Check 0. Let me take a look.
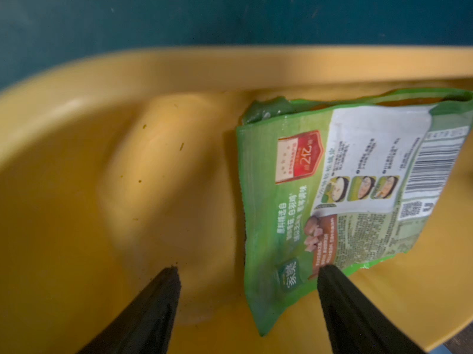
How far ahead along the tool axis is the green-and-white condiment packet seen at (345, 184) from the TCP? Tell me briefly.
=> 4.6 cm or so.
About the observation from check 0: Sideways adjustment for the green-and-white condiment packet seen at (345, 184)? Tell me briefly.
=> 6.2 cm right to line up with the green-and-white condiment packet seen at (345, 184).
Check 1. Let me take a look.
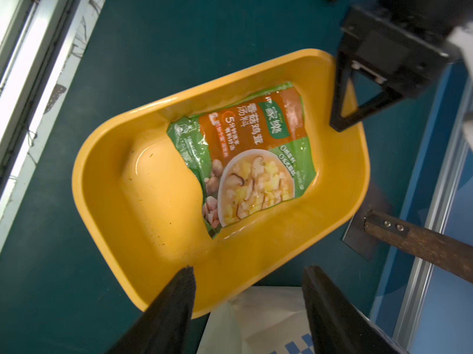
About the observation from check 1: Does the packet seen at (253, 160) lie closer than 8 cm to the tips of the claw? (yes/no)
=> no
